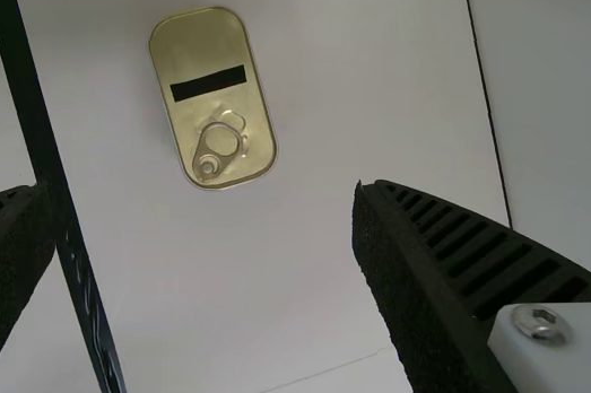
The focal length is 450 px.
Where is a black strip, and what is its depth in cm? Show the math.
Position in the image: (228, 77)
Edge pixels: (173, 93), (244, 73)
Apparent span = sqrt((244 - 173)^2 + (93 - 73)^2) = 74 px
Physical span: about 4.2 cm
Distance = focal length * physical span / apparent span = 450 * 4.2 / 74 = 25.5 cm
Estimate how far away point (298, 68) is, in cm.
30.4
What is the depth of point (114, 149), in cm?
28.9
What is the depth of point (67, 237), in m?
0.288
